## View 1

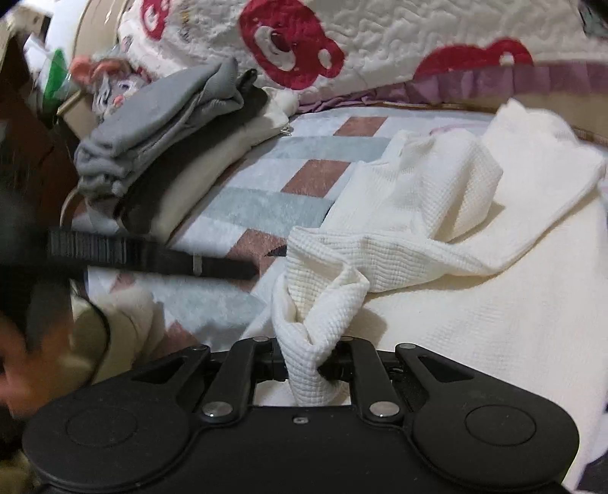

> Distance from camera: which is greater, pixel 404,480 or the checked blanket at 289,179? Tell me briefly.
The checked blanket at 289,179 is deeper.
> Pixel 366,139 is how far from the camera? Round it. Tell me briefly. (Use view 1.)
I'd say 36 centimetres.
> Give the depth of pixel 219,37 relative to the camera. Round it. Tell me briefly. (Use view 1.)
That's 48 centimetres.
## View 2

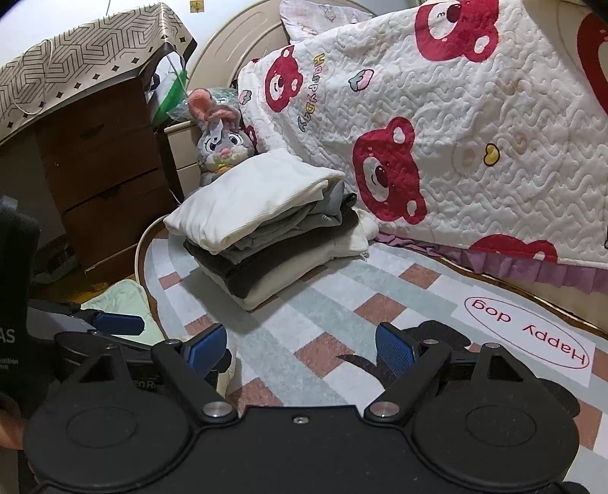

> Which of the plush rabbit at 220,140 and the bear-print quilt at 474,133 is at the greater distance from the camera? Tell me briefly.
Farther: the plush rabbit
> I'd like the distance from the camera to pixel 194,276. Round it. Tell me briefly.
68 centimetres, roughly.
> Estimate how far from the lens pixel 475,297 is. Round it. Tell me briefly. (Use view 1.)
Its depth is about 13 centimetres.
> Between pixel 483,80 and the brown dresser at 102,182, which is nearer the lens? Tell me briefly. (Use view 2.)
pixel 483,80
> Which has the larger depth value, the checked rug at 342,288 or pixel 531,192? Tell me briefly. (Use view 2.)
The checked rug at 342,288 is farther.
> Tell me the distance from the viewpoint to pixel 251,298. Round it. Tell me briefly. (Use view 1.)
Depth: 27 centimetres.
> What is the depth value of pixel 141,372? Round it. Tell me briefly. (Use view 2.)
About 8 centimetres.
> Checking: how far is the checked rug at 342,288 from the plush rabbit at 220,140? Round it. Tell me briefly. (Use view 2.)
Around 65 centimetres, point to point.
